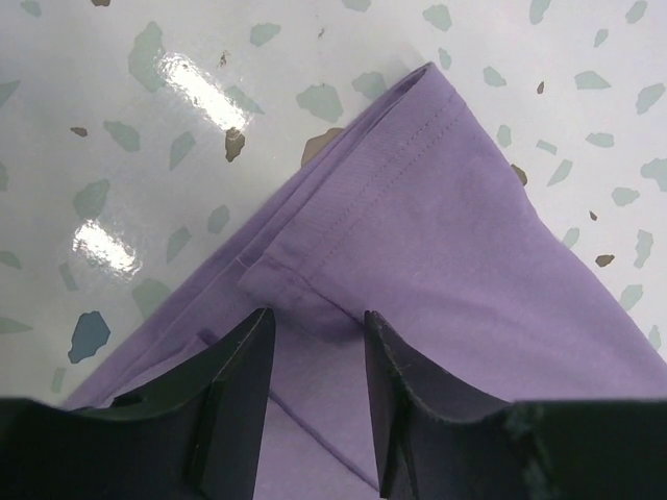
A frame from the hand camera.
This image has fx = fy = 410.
(1) What depth would a depth sensor at the camera report for pixel (x=107, y=273)? (Unit: centimeters) Reply in plain English.
Solution: The depth is 15.0 cm.
(2) What is the depth value of pixel (x=443, y=97)? (Unit: centimeters) Reply in plain English.
Solution: The camera is 15.8 cm from pixel (x=443, y=97).
(3) Please tell me the depth of pixel (x=113, y=128) as seen from the camera. (Unit: centimeters) Reply in plain English.
Solution: Roughly 14.2 cm from the viewpoint.
(4) What distance separates pixel (x=68, y=343) from the camera? (Unit: centimeters) Reply in plain English.
Solution: 15.1 cm from the camera.
(5) What is the direct line distance between the shirt located at (x=448, y=229) and pixel (x=383, y=146)? (Unit: centimeters) Reply in plain English.
Solution: Around 4.6 cm, point to point.
(6) What is the distance between the camera and pixel (x=322, y=97)? (Unit: centimeters) Reply in plain English.
Solution: 15.5 cm from the camera.
(7) What distance is there between pixel (x=287, y=174) and pixel (x=113, y=128)? (Unit: centimeters) Reply in plain English.
Solution: approx 6.3 cm
(8) Check whether the distance from the camera to the shirt located at (x=448, y=229) is below 40 cm.
Solution: Yes
